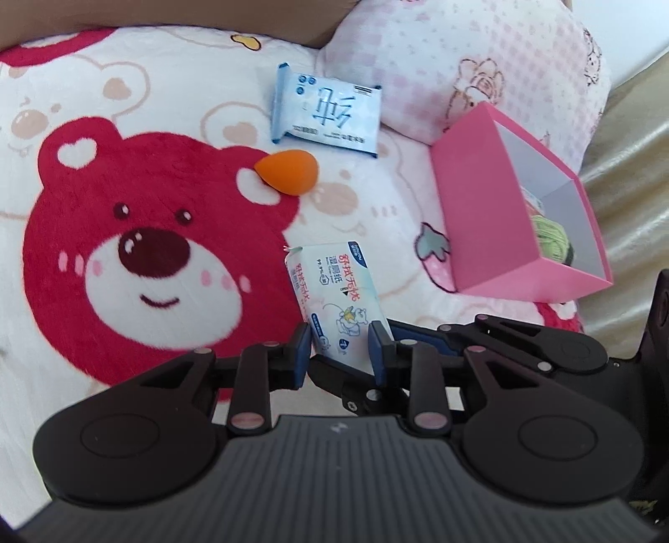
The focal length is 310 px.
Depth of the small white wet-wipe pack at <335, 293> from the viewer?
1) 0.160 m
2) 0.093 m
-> 1
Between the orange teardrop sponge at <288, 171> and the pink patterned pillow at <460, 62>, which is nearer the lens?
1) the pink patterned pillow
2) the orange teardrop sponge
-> 2
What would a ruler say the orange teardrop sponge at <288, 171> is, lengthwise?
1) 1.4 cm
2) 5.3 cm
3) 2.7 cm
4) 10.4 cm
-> 2
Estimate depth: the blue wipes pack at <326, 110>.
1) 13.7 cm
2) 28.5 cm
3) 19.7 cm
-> 2
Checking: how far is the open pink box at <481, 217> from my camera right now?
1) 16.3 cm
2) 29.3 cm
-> 2
